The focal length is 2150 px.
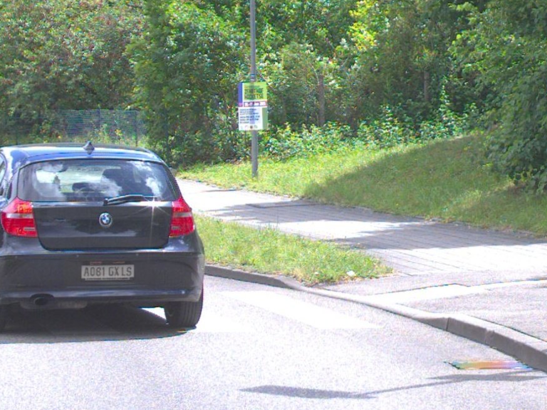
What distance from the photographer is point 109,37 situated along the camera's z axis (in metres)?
51.4

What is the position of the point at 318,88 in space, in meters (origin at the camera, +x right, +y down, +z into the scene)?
(0.94, -2.41, 44.60)

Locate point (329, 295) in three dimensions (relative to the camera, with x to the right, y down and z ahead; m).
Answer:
(0.52, 0.83, 19.80)

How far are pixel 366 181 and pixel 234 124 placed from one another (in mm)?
10581

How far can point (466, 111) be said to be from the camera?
4365cm

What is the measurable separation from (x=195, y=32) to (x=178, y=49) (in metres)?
0.58

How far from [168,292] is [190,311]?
778 millimetres

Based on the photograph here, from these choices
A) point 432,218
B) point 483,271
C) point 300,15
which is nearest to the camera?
point 483,271

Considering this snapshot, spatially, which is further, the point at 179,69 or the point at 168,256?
the point at 179,69

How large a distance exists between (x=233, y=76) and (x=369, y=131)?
304 centimetres

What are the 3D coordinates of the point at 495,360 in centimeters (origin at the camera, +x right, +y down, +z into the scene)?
(149, 104, 1442)

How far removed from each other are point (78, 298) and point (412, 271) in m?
6.16

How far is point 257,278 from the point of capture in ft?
71.9

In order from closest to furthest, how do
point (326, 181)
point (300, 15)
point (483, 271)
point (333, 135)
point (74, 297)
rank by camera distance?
point (74, 297) → point (483, 271) → point (326, 181) → point (333, 135) → point (300, 15)

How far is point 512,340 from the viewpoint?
48.8 ft

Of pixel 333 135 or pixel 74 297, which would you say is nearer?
pixel 74 297

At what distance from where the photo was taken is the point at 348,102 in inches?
1761

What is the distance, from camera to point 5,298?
606 inches

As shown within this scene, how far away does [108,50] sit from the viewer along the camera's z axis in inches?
1999

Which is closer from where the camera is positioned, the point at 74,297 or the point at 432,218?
the point at 74,297

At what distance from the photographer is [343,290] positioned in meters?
19.9

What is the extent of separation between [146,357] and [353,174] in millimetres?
20646

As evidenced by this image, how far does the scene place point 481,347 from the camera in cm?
1514
